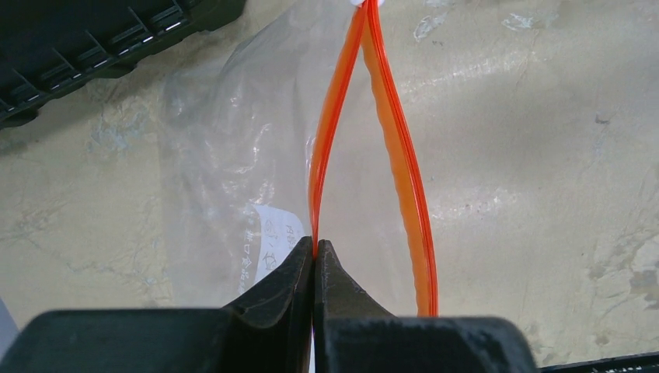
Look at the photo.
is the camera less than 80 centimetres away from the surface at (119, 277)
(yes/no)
Yes.

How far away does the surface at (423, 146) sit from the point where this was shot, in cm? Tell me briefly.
Close to 31.4 centimetres.

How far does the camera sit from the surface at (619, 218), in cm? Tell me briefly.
Around 31.7 centimetres.

